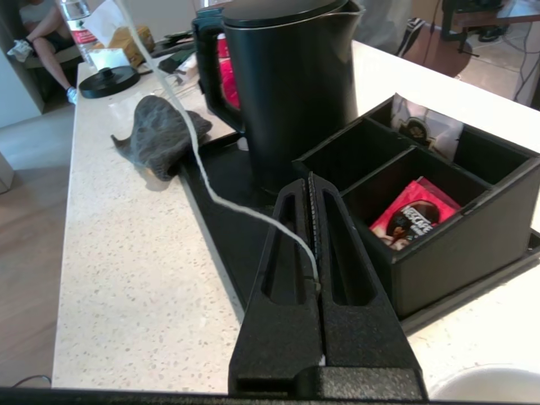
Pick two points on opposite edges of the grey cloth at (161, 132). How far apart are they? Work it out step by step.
True size ~ 10.6 cm
Edges: (135, 165), (178, 112)
Apparent size = sqrt((178 - 135)**2 + (165 - 112)**2) = 68 px
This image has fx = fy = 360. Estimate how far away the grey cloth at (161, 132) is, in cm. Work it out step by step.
Distance = focal length * true size / apparent size = 360 * 10.6 / 68 = 56.1 cm
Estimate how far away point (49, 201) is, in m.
2.17
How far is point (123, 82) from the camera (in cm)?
79.5
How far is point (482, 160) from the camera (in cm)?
27.0
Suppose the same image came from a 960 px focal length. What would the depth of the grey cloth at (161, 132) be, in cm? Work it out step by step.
Distance = focal length * true size / apparent size = 960 * 10.6 / 68 = 149.6 cm
